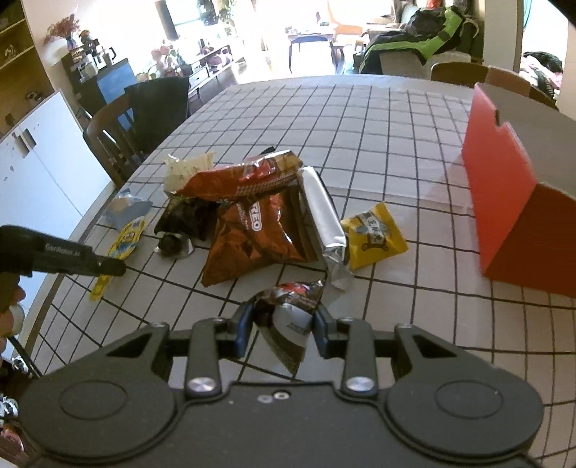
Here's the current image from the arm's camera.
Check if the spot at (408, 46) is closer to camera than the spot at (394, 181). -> No
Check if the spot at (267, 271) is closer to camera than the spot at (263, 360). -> No
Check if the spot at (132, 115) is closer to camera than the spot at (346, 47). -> Yes
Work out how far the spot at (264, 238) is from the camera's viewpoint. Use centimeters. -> 20.4
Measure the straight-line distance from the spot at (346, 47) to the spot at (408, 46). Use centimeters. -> 242.9
